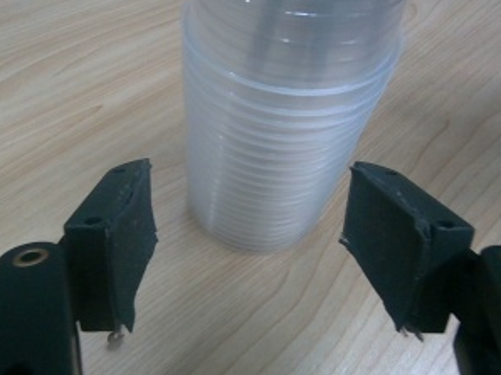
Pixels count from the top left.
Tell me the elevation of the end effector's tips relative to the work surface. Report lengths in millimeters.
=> I'd estimate 68 millimetres.
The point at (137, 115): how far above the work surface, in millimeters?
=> It's 0 millimetres up.
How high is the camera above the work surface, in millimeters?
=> The camera is at 164 millimetres.
